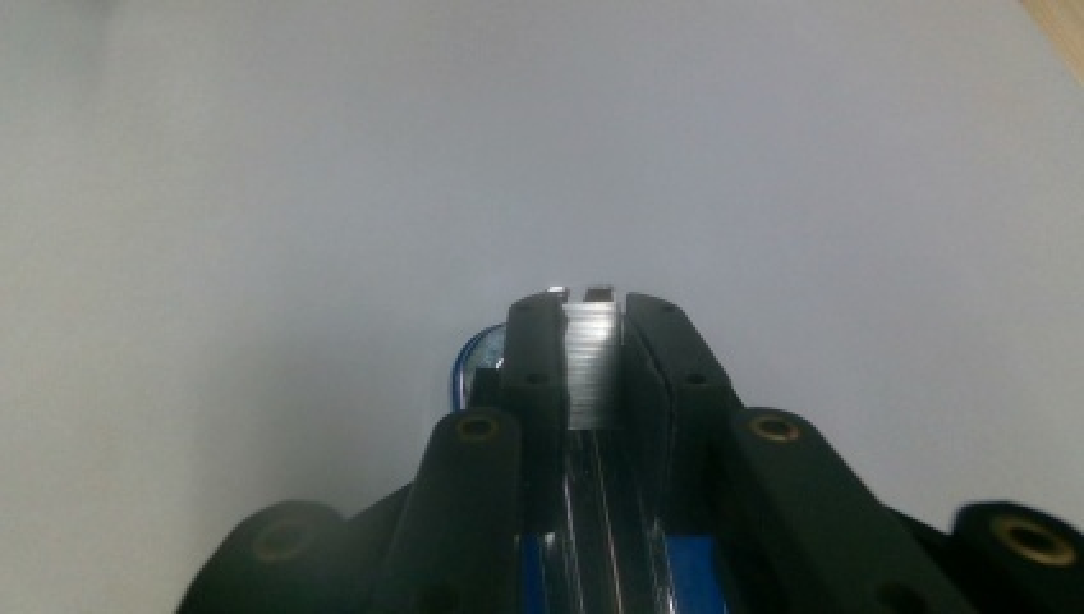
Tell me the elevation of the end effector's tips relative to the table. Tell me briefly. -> The tips are 0.037 m up.
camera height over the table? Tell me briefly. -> It's 0.142 m up.
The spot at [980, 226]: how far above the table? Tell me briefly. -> Its height is 0.000 m.
